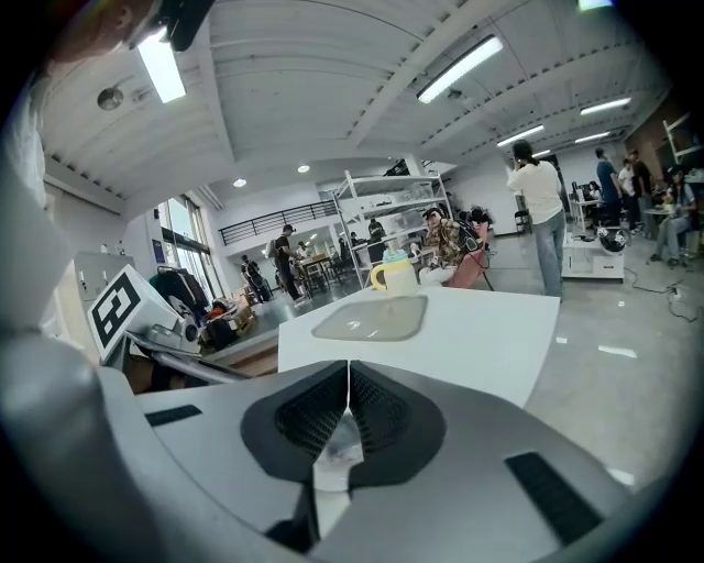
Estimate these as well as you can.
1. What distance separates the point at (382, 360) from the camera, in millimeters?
311 millimeters
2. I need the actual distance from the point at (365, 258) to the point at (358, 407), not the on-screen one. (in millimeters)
2441 millimeters
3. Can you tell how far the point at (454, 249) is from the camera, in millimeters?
1608 millimeters
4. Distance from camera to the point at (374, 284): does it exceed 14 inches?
yep
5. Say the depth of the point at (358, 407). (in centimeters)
8.9 centimeters
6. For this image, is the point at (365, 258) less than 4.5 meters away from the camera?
yep
